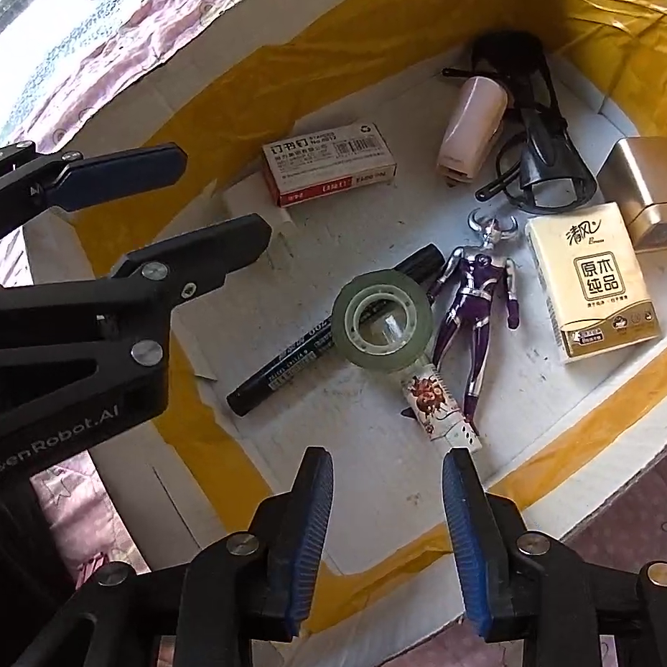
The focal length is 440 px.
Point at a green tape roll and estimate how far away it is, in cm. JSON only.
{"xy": [391, 301], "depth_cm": 20.1}
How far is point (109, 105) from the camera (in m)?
0.140
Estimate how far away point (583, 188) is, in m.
0.207
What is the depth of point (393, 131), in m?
0.251
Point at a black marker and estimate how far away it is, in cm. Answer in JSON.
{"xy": [423, 266], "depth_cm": 22.3}
